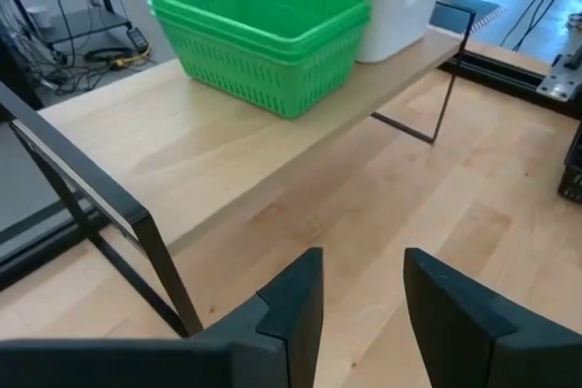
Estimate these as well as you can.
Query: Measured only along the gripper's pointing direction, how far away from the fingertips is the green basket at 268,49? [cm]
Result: 17.3 cm
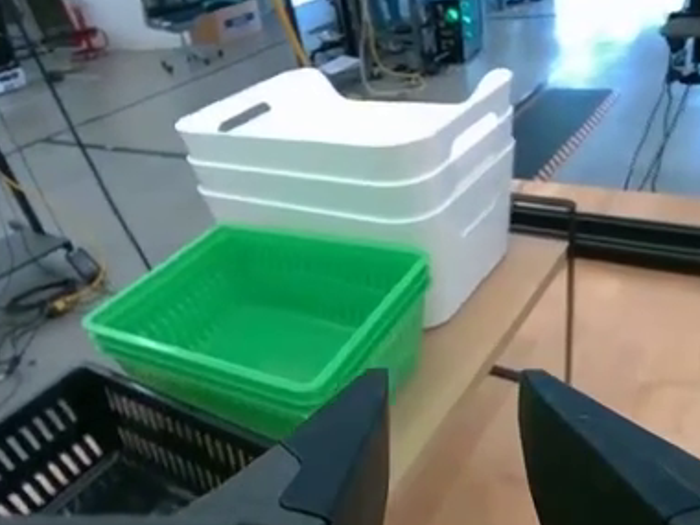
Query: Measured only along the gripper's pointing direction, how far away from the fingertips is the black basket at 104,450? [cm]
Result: 16.9 cm
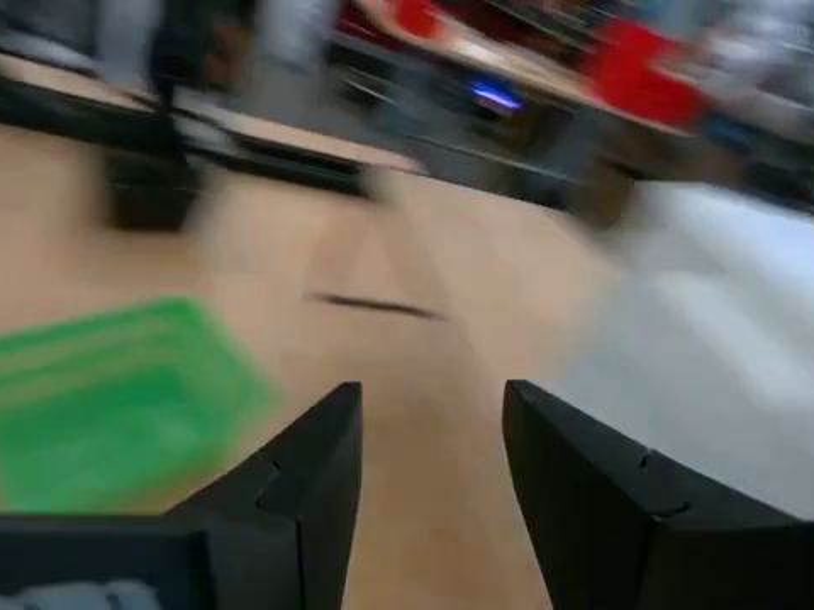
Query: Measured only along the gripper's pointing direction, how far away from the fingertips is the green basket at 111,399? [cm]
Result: 22.0 cm
